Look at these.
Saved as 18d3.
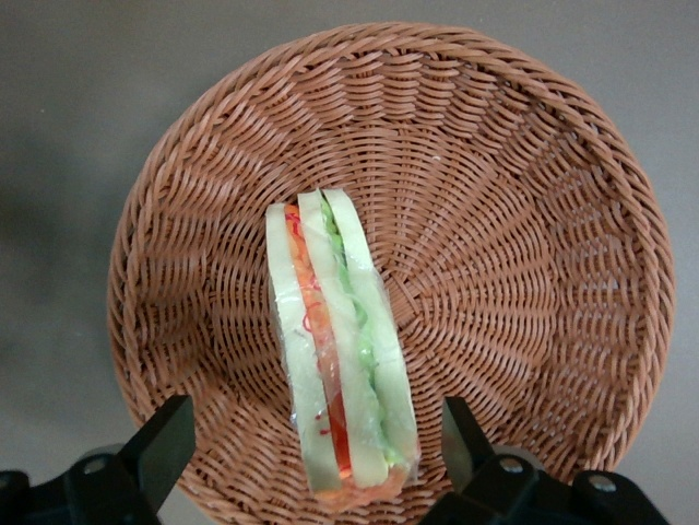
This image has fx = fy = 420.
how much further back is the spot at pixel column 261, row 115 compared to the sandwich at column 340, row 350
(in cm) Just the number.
4.2
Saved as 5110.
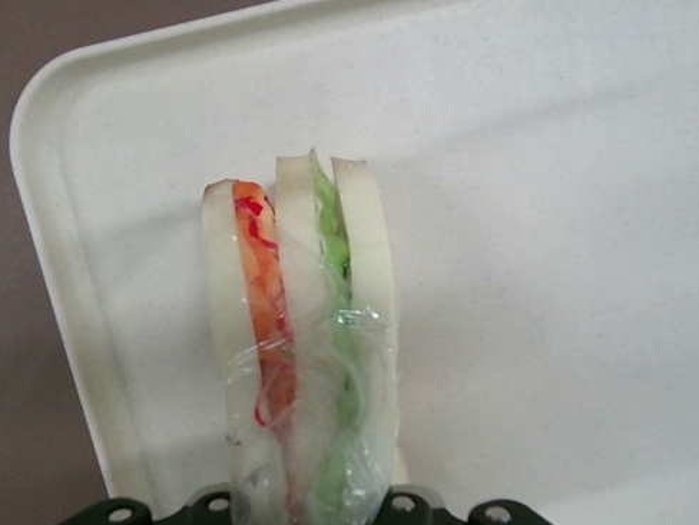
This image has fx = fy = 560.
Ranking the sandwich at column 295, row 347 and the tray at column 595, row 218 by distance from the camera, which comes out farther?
tray
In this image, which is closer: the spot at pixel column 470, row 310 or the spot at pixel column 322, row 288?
spot at pixel column 322, row 288
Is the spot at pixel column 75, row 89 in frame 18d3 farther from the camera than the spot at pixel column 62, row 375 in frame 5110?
yes
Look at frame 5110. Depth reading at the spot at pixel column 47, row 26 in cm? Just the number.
19.9
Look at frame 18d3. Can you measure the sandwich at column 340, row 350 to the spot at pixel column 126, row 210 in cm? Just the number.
12.9
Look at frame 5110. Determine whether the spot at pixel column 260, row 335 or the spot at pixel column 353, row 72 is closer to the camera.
spot at pixel column 260, row 335
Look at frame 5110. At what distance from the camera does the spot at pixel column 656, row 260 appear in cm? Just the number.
19.1
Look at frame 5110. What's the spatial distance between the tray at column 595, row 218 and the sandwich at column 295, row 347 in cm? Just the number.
12.4
